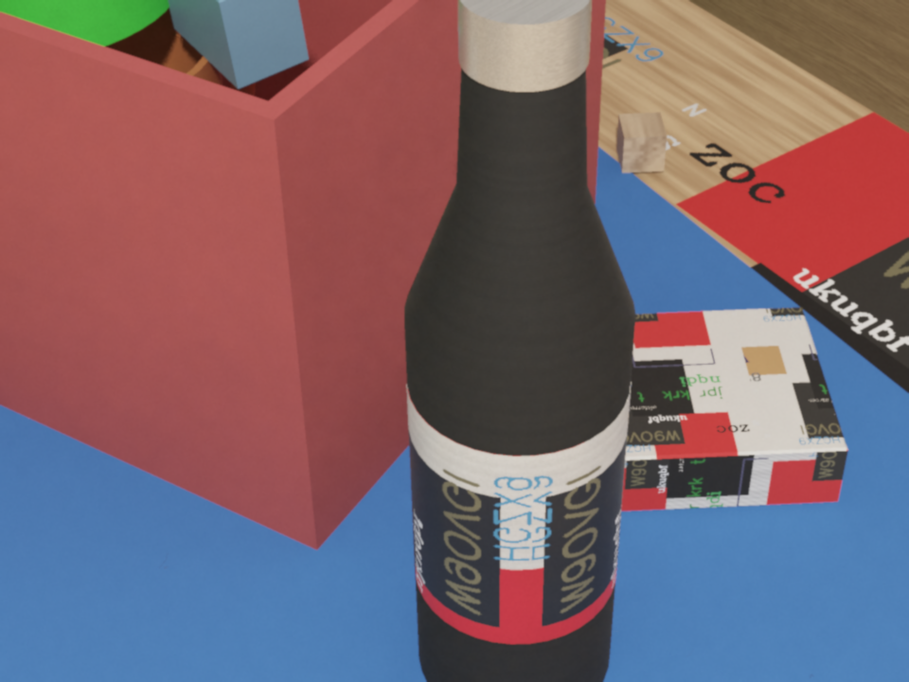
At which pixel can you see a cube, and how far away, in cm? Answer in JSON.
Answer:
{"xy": [641, 142], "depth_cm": 70.4}

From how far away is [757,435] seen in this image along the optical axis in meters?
0.554

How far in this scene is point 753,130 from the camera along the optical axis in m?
0.741

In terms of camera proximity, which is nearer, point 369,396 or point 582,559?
point 582,559

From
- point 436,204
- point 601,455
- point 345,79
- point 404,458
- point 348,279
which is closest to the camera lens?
point 601,455

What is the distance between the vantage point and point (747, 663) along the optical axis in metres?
0.515

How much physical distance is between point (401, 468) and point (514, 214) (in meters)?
0.207

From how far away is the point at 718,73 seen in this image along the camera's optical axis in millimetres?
777

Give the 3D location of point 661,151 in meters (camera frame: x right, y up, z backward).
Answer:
(0.088, 0.081, -0.707)

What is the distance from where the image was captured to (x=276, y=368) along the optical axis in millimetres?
506

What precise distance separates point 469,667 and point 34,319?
0.195m

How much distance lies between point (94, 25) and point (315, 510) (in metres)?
0.186

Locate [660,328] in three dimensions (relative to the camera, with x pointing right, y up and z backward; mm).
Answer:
(74, 5, -596)

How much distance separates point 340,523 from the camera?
0.562 m

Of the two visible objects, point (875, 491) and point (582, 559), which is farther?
point (875, 491)

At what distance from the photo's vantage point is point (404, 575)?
1.785 feet

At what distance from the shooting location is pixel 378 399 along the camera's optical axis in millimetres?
555

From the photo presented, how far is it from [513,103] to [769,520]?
0.239 meters
